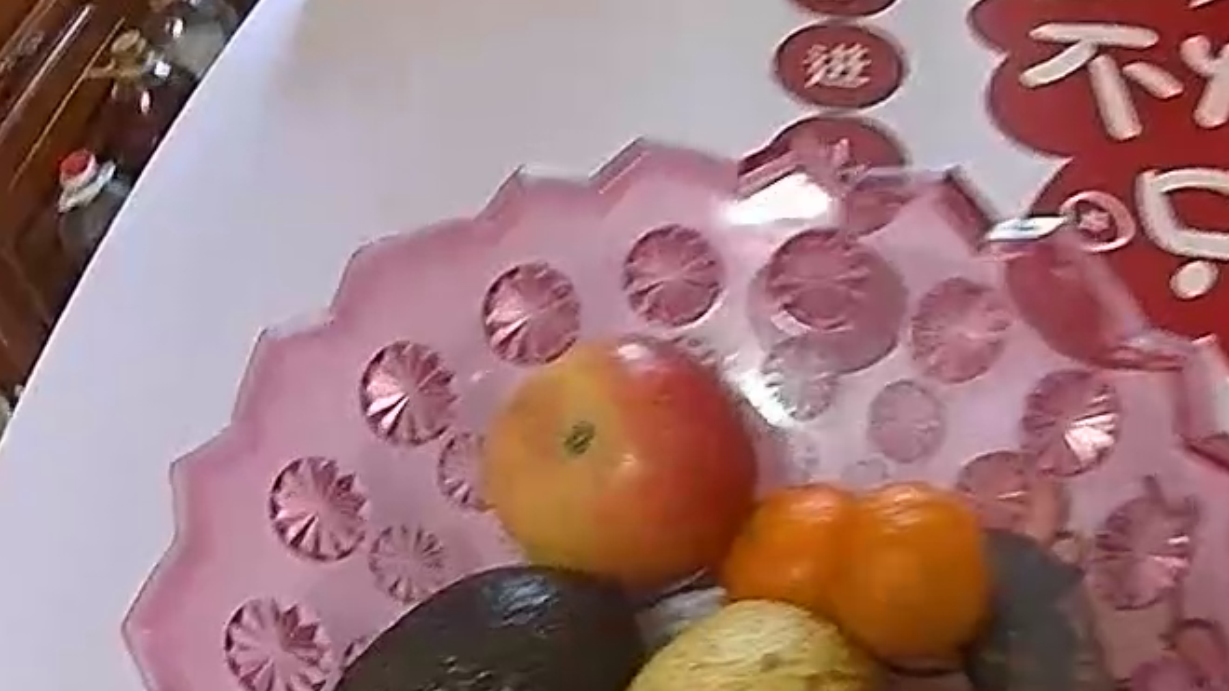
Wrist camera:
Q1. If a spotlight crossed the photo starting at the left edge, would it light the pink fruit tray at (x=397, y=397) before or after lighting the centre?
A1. before

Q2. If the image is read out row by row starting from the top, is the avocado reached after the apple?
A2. yes

